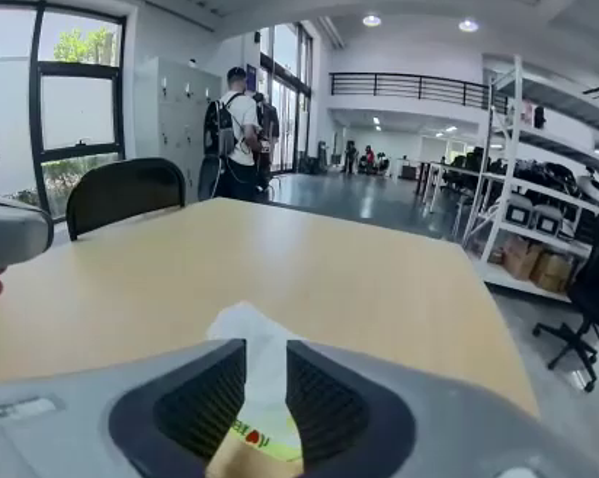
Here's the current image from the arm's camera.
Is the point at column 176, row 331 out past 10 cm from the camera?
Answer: Yes.
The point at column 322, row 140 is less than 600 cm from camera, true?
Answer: Yes.
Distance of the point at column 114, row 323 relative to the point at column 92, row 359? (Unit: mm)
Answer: Around 70 mm, point to point.
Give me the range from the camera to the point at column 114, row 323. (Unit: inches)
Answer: Estimated at 9.6 in.
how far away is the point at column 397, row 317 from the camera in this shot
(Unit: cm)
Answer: 34.1 cm or so.
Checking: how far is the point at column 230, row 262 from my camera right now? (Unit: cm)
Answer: Around 45.4 cm.
